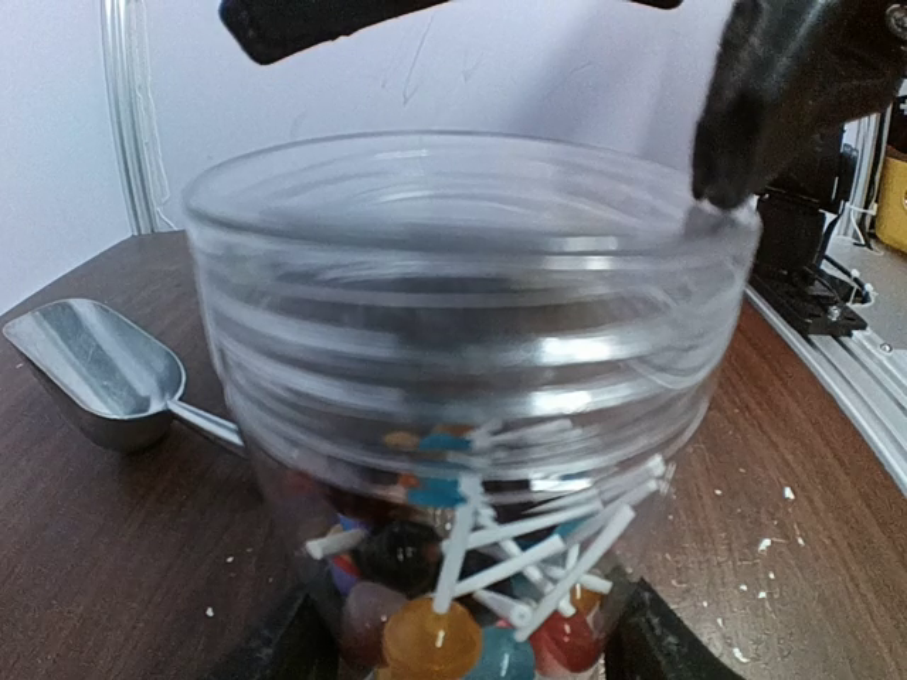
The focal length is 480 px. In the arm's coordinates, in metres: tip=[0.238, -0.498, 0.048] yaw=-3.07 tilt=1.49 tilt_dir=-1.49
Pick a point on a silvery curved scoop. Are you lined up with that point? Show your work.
Silvery curved scoop: pixel (115, 381)
Going straight down, the gripper lands at: (474, 669)
Error right in the image ≈ -0.171 m
Error up in the image ≈ 0.100 m
Image right, in the arm's axes = (cos(yaw), sin(yaw)) = (cos(-3.07), sin(-3.07)) = (-0.997, -0.072)
Image up, in the arm's axes = (-sin(yaw), cos(yaw)) = (0.072, -0.997)
Move = error right × image right + error up × image up = -0.171 × (-0.997, -0.072) + 0.100 × (0.072, -0.997) = (0.178, -0.087) m
Target = tip + move = (0.238, -0.498) + (0.178, -0.087) = (0.416, -0.585) m
Length of the move = √(0.178² + (-0.087)²) = 0.198 m
Lined up (within 0.02 m)? 0.198 ≥ 0.02, so no
